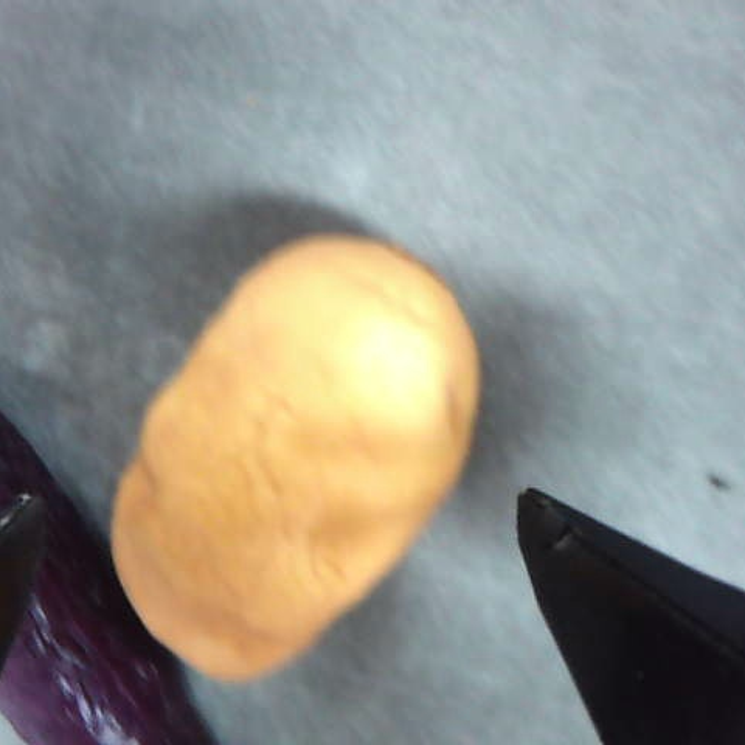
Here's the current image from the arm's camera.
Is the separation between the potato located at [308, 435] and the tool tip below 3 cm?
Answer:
Yes.
